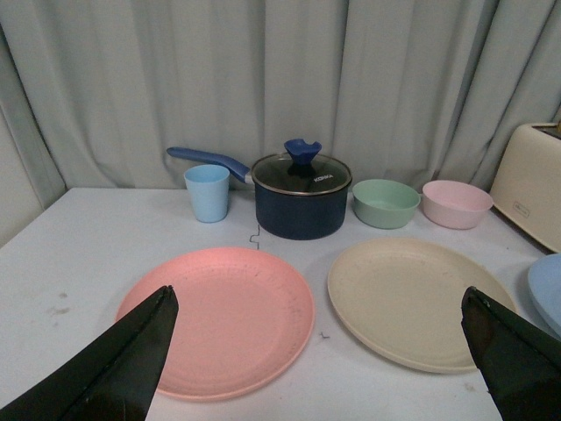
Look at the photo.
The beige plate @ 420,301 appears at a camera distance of 0.45 metres.
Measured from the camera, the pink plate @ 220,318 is 0.42 metres away.
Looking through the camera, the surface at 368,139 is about 0.64 metres away.
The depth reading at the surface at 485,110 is 0.61 metres.
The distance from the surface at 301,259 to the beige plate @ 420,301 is 0.18 metres.
